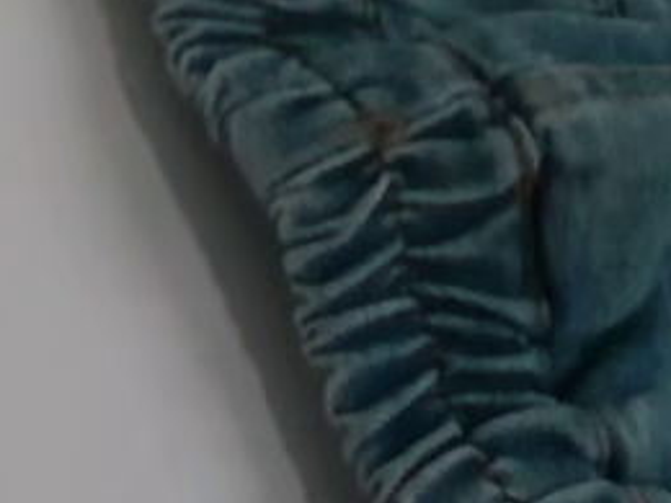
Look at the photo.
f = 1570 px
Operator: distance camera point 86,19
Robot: Roughly 246 mm from the viewpoint.
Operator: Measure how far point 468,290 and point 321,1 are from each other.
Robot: Close to 55 mm.
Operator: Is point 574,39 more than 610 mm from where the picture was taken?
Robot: No.
